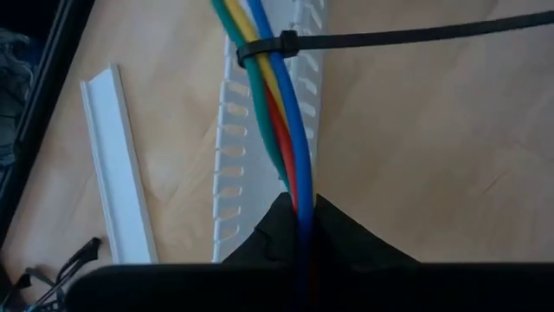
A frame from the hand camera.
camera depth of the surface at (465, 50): 15.8 cm.
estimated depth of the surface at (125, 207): 27.0 cm.
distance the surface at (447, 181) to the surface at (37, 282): 44.8 cm.
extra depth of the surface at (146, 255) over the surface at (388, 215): 8.1 cm.
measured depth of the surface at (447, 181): 16.0 cm.
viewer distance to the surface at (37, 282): 33.6 cm.
